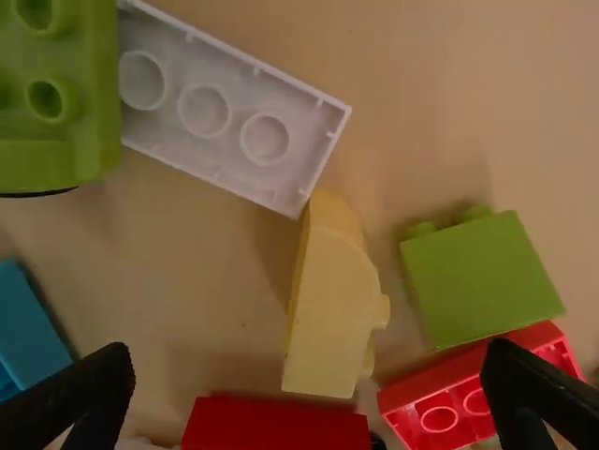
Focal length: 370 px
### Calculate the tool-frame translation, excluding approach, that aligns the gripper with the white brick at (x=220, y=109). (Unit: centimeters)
You'd move 2.2 centimetres to the left and 6.0 centimetres up.

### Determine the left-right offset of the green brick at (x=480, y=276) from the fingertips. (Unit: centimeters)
It comes to 4.5 centimetres to the right.

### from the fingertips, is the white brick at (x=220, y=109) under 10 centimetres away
Yes.

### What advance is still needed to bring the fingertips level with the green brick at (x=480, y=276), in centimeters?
That'd be 1.0 centimetres.

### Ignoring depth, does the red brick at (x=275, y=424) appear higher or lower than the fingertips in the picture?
In the picture, the red brick at (x=275, y=424) appears lower than the fingertips.

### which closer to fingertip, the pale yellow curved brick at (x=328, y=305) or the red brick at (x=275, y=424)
the pale yellow curved brick

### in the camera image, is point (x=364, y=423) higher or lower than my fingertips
In the camera image, point (x=364, y=423) appears lower than the fingertips.

